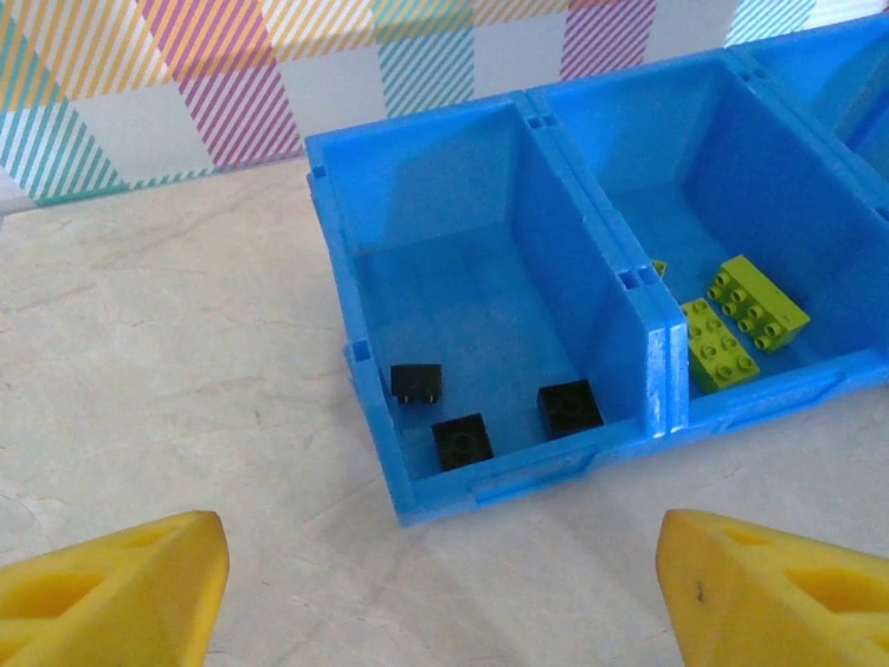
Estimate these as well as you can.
Printed on a clear overhead transparency and flipped over, which side of the eight-stud lime-green brick @ column 764, row 311 would the tiny black squarish plastic brick @ column 461, row 438 show up on, right or left?
=> right
Seen through the front of a slide of this image, which side holds the eight-stud lime-green brick @ column 764, row 311, left or right?
=> right
